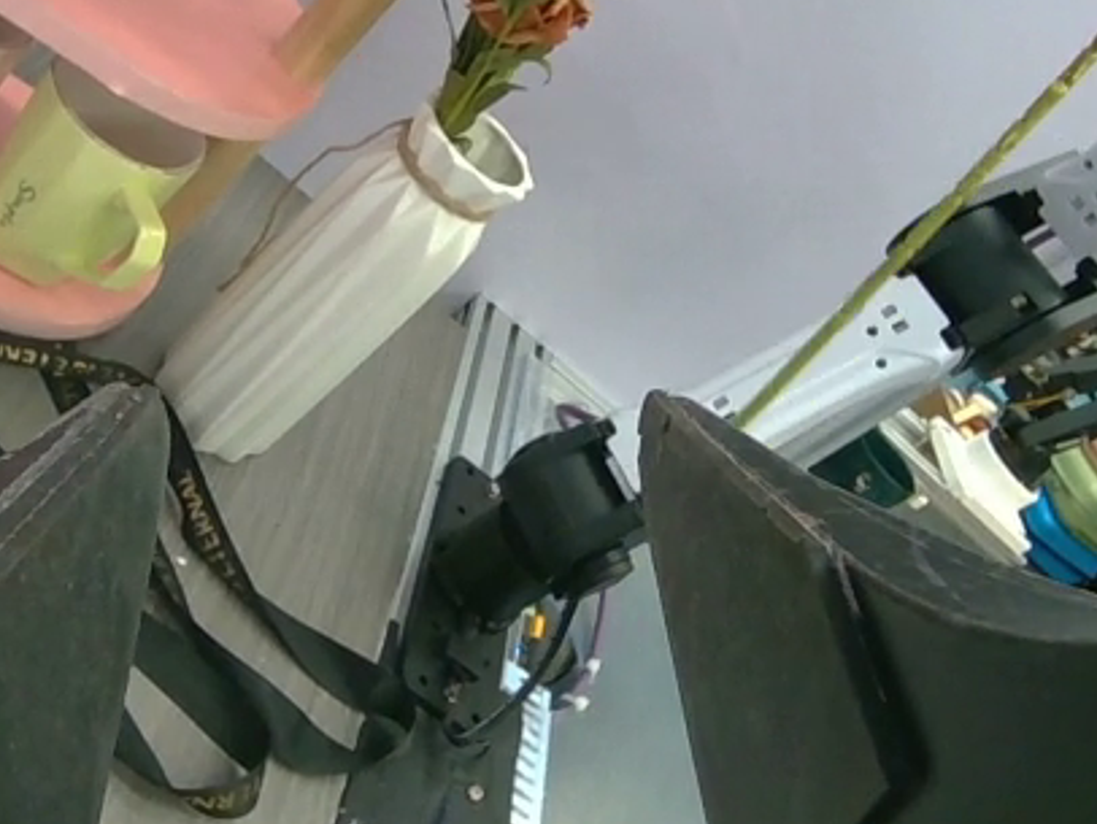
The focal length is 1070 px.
* **breadth of the vase @ <376, 244> (cm):** 7.4
* **the vase @ <376, 244> longest visible dimension (cm):** 23.8
* **3D distance between the vase @ <376, 244> and the black ribbon @ <239, 709> (cm):** 23.2
